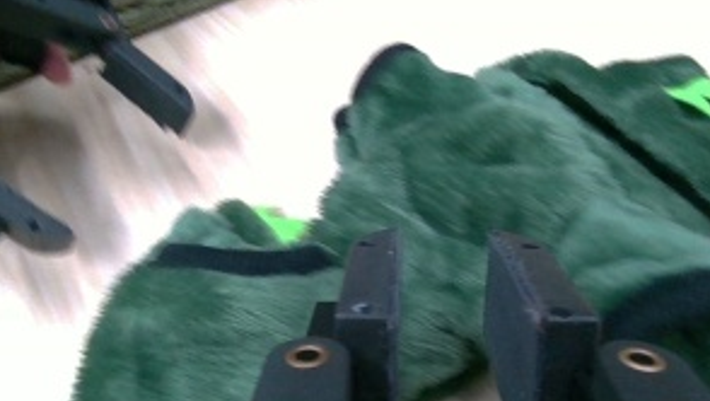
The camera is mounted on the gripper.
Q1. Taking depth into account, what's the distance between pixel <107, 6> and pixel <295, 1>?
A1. ~4.9 in

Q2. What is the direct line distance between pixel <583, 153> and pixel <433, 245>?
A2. They're about 2.1 in apart.

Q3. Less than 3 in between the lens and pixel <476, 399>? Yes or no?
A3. No

